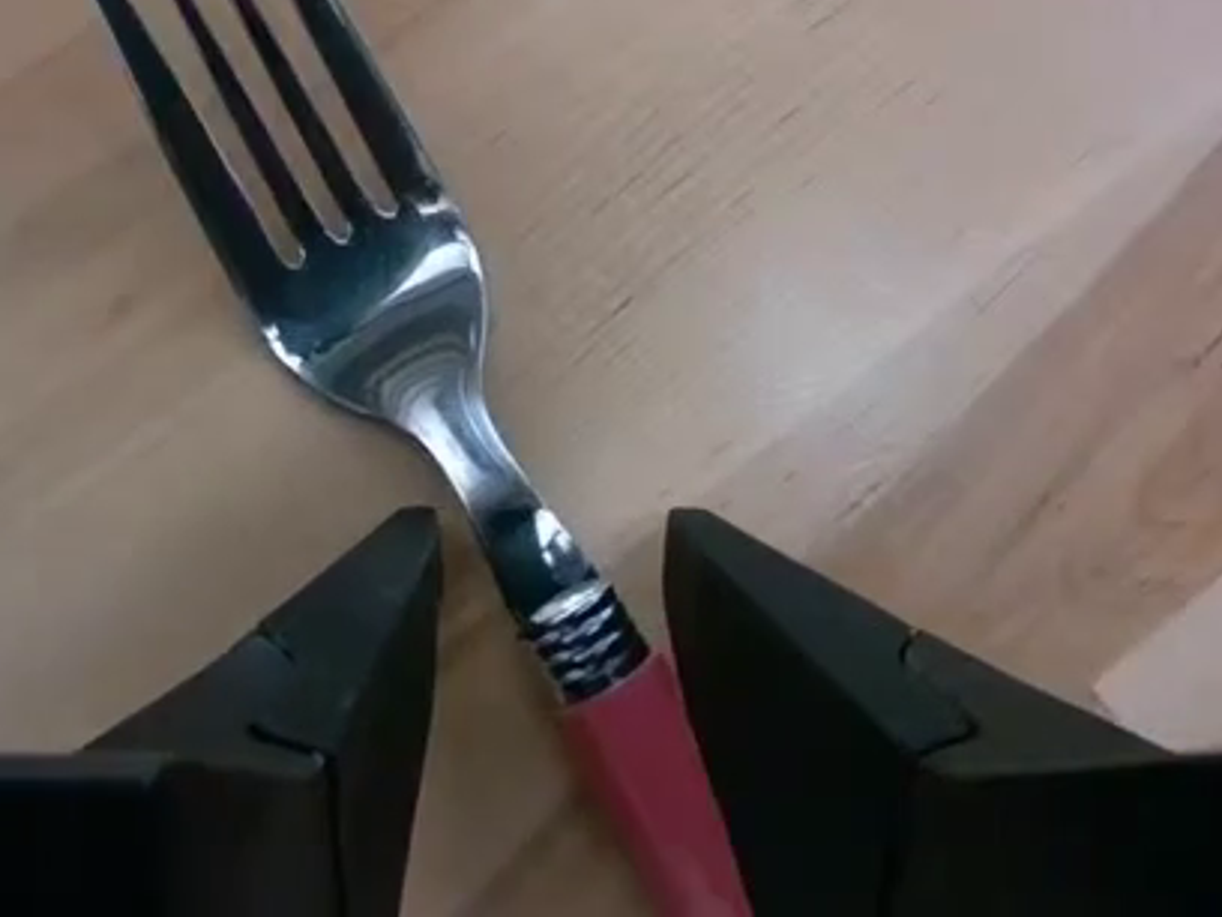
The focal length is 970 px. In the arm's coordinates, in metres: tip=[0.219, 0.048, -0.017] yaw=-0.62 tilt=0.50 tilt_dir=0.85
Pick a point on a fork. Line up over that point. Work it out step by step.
Fork: pixel (369, 307)
Where the gripper would land: (563, 555)
Gap right in the image ≈ -0.021 m
Gap up in the image ≈ 0.027 m
Image right, in the arm's axes = (cos(yaw), sin(yaw)) = (cos(-0.62), sin(-0.62)) = (0.814, -0.581)
Image up, in the arm's axes = (-sin(yaw), cos(yaw)) = (0.581, 0.814)
Move = gap right · image right + gap up · image up = -0.021 · (0.814, -0.581) + 0.027 · (0.581, 0.814) = (-0.001, 0.034) m
New position = tip + move = (0.219, 0.048) + (-0.001, 0.034) = (0.218, 0.082) m
Distance to move = √((-0.001)² + 0.034²) = 0.034 m
Lined up before moving (within 0.02 m)? 0.034 ≥ 0.02, so no
